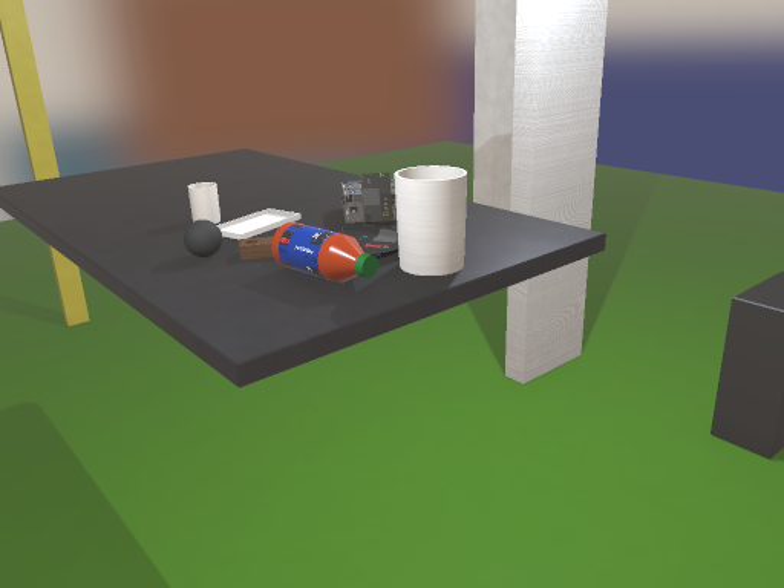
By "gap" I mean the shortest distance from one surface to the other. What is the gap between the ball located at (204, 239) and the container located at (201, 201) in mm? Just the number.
152

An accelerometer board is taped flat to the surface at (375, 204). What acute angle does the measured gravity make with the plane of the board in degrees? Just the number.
28

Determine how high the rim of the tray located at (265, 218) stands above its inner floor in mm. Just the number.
8

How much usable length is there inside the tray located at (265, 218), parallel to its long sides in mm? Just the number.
141

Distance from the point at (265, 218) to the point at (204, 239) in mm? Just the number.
237

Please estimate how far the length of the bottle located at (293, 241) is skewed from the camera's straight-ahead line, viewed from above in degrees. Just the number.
47

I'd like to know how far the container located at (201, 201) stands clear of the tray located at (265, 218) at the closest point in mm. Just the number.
38

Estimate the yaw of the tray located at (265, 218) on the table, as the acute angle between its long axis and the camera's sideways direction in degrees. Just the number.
56

